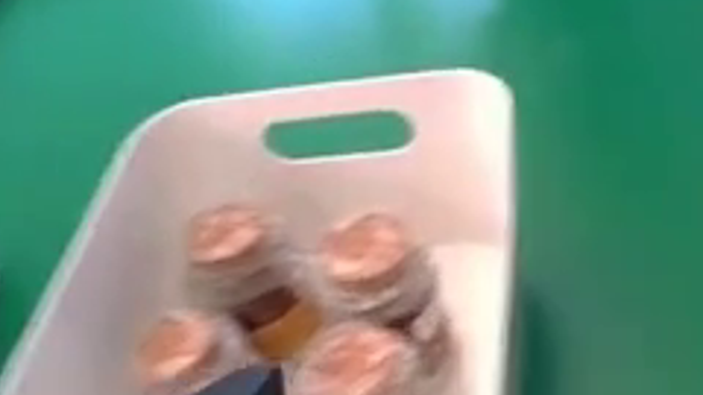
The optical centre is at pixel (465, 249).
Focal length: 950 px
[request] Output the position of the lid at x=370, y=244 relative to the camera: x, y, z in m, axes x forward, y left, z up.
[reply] (0.304, 0.030, 0.002)
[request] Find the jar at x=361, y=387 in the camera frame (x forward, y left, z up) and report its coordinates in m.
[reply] (0.270, 0.029, -0.039)
